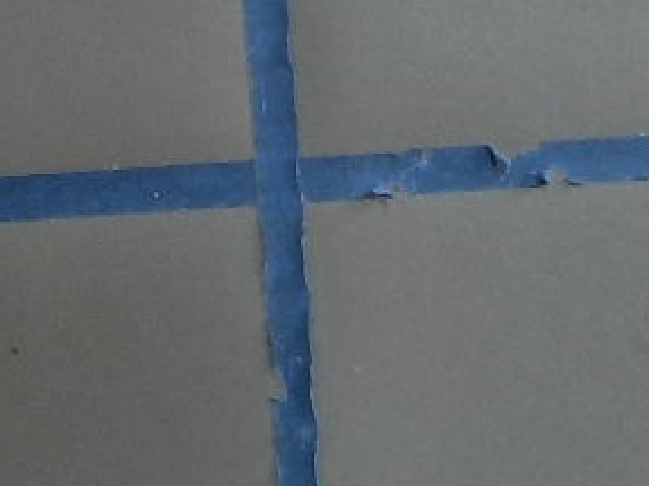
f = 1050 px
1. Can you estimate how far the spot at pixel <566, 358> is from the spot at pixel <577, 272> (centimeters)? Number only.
1.9
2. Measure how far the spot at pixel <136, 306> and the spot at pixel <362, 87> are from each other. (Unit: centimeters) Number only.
6.9
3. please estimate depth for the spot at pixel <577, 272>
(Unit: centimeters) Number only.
23.8
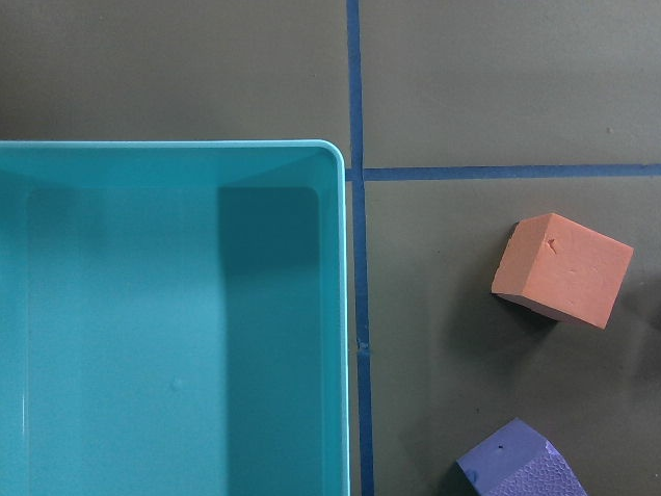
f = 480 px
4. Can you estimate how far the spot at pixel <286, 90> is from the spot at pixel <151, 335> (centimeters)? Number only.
21.7
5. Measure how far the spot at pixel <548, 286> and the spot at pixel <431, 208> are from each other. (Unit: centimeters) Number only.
10.6
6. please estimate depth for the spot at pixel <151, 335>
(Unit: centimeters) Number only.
37.0
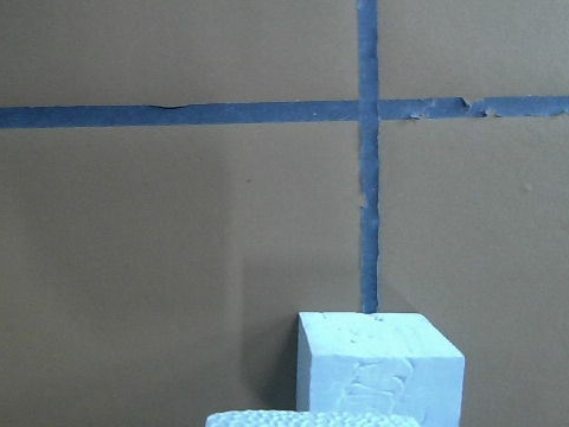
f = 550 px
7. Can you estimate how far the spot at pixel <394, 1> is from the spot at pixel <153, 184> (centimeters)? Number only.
14.6
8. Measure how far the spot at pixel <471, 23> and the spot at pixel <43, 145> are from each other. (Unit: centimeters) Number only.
21.4
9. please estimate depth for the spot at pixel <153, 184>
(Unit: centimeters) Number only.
26.3
